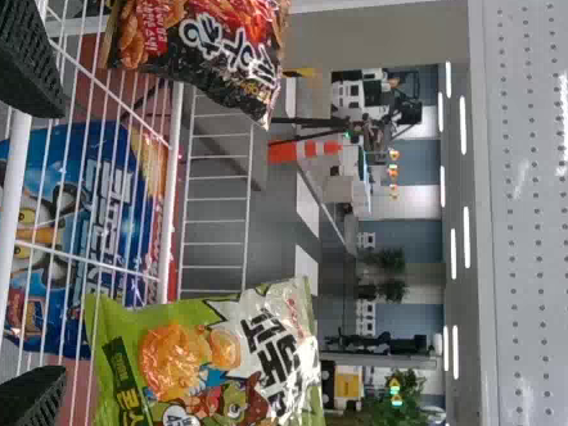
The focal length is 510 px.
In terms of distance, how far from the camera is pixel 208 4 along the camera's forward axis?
52.3cm

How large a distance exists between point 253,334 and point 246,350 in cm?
1.9

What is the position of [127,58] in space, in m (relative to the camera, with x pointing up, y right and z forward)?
(0.148, -0.150, 0.488)

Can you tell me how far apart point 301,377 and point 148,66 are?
13.85 inches

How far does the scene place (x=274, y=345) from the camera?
1.644 feet

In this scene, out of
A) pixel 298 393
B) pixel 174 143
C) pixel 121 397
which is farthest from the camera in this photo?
pixel 174 143

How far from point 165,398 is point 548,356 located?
0.361 meters

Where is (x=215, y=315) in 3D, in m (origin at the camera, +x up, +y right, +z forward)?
(-0.101, -0.068, 0.494)

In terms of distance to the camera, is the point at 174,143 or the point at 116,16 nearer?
the point at 116,16

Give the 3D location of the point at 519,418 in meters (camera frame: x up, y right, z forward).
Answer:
(-0.196, 0.223, 0.474)

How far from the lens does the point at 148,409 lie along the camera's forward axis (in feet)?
1.416

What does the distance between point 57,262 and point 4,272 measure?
18.6 cm

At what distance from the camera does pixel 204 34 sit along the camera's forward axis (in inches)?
20.37

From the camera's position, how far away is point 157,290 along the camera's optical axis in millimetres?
572

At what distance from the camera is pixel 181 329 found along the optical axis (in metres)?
0.468

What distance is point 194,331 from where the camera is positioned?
47.1cm

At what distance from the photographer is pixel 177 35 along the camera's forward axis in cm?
50.4

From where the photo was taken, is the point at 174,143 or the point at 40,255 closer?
the point at 40,255

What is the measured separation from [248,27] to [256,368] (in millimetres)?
356

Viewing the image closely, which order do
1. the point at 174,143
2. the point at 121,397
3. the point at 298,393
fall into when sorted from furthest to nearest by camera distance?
1. the point at 174,143
2. the point at 298,393
3. the point at 121,397

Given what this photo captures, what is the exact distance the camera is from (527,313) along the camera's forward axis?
49.5 cm

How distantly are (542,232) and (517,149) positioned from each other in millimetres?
90
